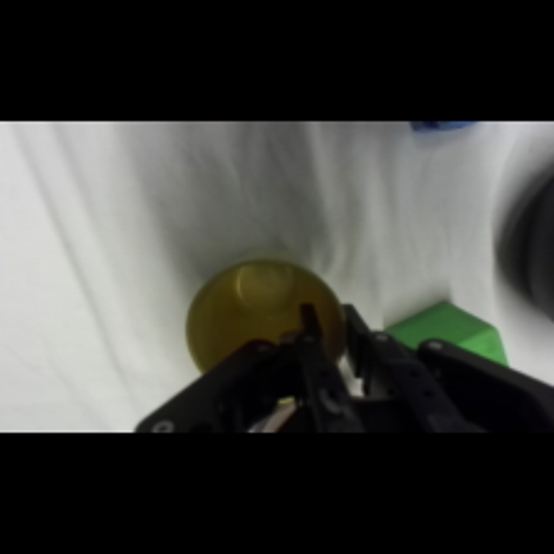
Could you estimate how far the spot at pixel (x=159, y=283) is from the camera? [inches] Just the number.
8.4
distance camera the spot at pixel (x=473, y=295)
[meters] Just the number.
0.239
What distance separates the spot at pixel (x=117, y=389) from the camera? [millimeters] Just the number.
234
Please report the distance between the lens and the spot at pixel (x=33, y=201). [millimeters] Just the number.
193
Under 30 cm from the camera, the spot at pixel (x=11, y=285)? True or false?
true
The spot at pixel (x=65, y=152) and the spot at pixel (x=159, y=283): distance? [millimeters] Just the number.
99
